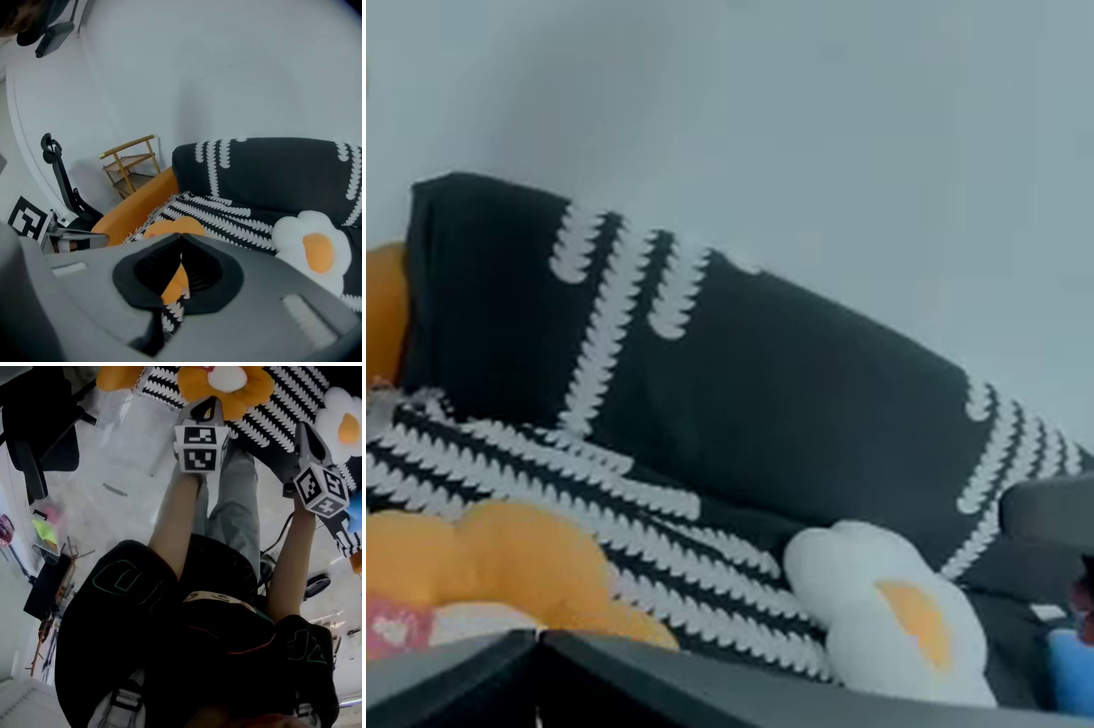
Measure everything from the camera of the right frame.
the spot at (588, 36) range from camera:
450 mm
the white egg-like flower pillow near (886, 619) range from camera:
435 mm
the orange flower pillow near (445, 580) range from camera:
235 mm
